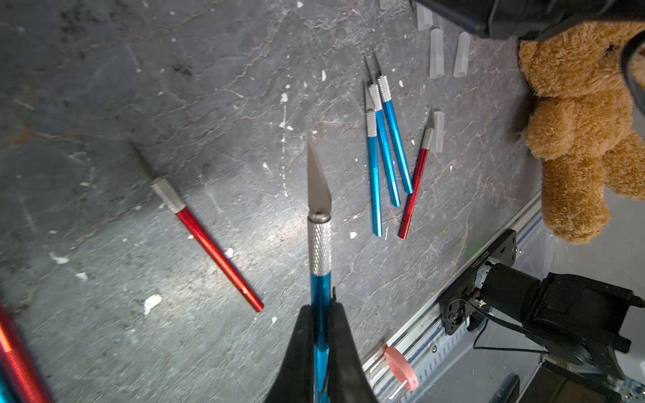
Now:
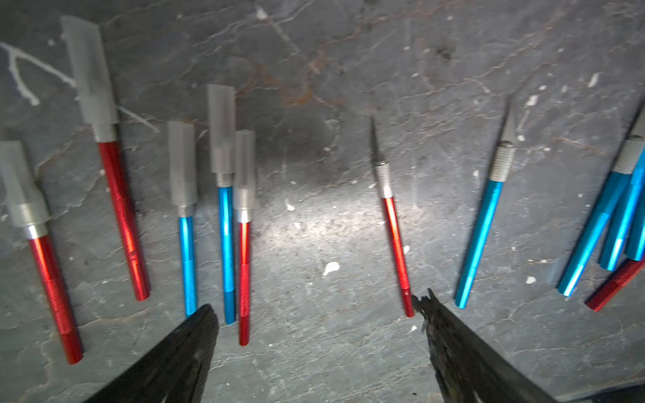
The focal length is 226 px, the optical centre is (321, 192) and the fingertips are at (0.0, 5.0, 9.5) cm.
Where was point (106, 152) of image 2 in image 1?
out of view
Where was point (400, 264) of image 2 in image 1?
[227, 269]
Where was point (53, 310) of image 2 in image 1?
out of view
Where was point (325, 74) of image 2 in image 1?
[43, 108]
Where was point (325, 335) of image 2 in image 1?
[180, 375]
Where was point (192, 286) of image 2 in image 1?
out of view
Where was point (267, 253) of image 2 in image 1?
[51, 323]
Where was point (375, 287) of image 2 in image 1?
[215, 300]
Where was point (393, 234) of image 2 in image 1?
[204, 245]
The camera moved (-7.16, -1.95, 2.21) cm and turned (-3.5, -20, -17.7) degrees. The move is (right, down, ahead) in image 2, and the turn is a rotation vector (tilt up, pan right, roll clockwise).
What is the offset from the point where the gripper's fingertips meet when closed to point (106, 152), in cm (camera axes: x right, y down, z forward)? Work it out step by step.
Match in image 1: out of view, so can't triangulate
Estimated depth ≈ 11.2 cm
Right of the camera = (x - centre x) × depth / focal length = (106 - 321) × 11.2 / 226 = -10.7 cm
Down from the camera = (y - centre y) × depth / focal length = (152 - 192) × 11.2 / 226 = -2.0 cm
Offset = (right, down, depth) - fingertips = (-10.7, -2.0, 11.2) - (0.0, 5.0, 9.5) = (-10.7, -7.0, 1.7) cm
Between the fingers? no
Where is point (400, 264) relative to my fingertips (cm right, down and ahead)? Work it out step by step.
Match in image 1: (227, 269)
Lens distortion: small
Corrected for the turn = (227, 269) rotated by (3.5, 20, 17.7) degrees = (296, 231)
Shift in x = 296 - 400 = -104 px
Pixels from centre = 296 - 321 = -25 px
Depth = (focal length × move right - pixels from centre × move ahead) / shift = (226 × (-7.16) - (-25) × 2.21) / (-104) = (-1618.16 - (-55.25)) / (-104) = -1562.91 / (-104) = 15.0 cm
Right of the camera ≈ 5.2 cm
Down from the camera ≈ 4.4 cm
Offset = (right, down, depth) - fingertips = (5.2, 4.4, 15.0) - (0.0, 5.0, 9.5) = (5.2, -0.6, 5.5) cm
Between the fingers? no
